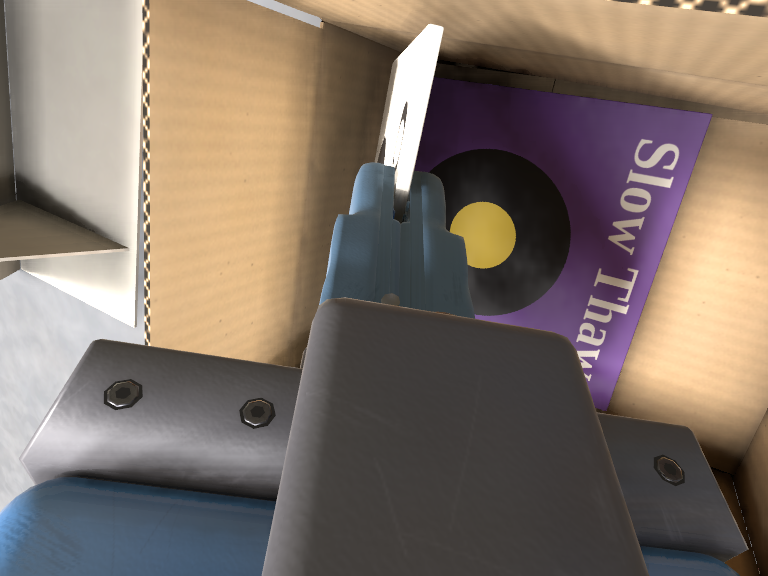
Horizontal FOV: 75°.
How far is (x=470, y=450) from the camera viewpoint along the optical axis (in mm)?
45

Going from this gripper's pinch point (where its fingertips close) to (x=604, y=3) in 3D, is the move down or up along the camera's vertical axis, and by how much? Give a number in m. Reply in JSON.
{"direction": "up", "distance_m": 0.036}

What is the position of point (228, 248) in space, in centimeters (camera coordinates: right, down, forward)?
(-7.2, -1.8, 22.9)

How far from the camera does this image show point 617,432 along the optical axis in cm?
7.8

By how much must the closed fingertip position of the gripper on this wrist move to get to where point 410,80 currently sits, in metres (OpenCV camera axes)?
(0.005, -0.035, -0.010)

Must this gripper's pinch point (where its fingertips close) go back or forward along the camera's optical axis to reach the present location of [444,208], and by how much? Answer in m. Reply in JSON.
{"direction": "back", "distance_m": 0.020}

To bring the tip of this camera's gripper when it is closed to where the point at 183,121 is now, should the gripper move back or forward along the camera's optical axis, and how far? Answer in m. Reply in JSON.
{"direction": "forward", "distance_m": 0.031}

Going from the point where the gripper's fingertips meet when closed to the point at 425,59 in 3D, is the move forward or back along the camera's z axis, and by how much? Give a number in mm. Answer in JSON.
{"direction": "back", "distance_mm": 31}

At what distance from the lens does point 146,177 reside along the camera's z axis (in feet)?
0.597

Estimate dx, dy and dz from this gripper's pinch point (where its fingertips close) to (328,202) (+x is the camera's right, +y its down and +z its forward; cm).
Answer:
(-3.6, -2.5, 13.9)

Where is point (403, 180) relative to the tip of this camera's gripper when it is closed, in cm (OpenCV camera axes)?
(0.2, -0.4, -2.1)

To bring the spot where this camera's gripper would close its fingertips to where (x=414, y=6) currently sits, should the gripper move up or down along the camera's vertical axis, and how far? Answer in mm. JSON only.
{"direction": "up", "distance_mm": 62}

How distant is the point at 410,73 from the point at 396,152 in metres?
0.024

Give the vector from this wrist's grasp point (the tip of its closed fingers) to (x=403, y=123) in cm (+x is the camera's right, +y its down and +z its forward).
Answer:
(0.3, -2.3, -1.1)

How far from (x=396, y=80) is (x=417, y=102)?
0.333 feet

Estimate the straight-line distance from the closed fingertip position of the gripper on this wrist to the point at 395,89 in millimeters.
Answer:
85

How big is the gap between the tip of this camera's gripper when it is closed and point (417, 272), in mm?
49

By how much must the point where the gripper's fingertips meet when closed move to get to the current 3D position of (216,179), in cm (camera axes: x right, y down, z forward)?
(-7.4, -2.0, 5.4)

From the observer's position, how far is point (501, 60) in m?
0.253

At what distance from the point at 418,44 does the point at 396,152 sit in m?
0.030
